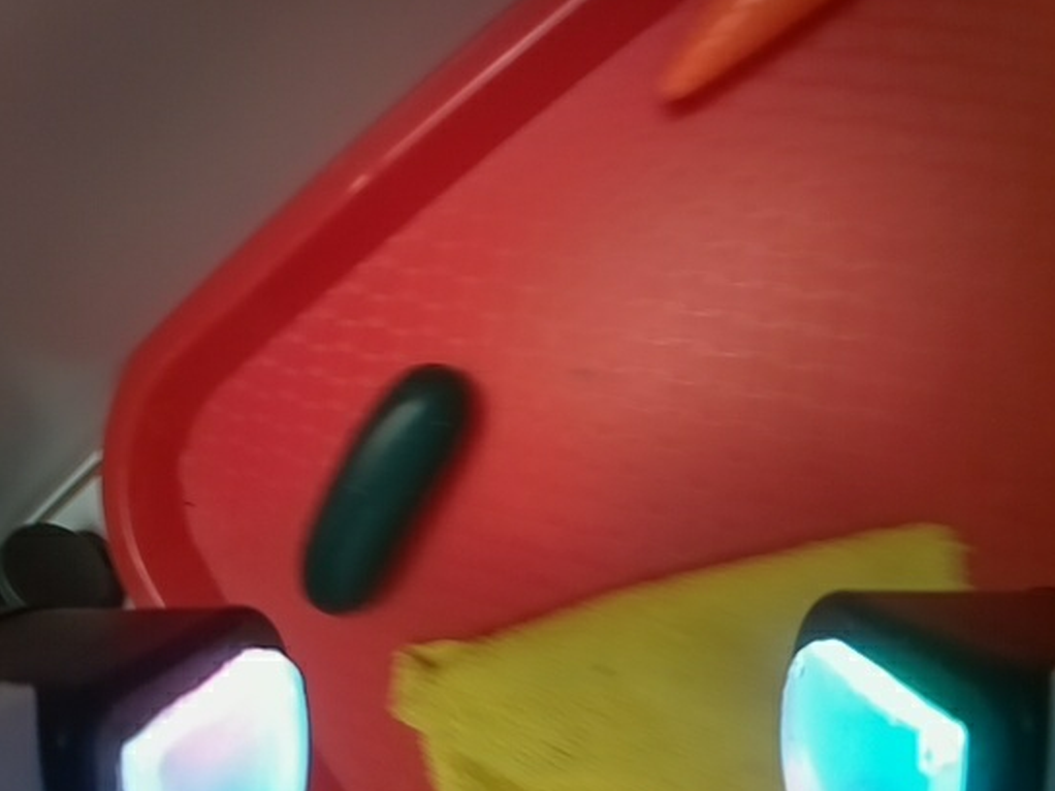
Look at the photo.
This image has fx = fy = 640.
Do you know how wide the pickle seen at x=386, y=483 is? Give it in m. about 0.027 metres
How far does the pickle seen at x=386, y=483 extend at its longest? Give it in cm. about 8.0 centimetres
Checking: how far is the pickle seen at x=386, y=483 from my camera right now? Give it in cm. about 17.4 centimetres
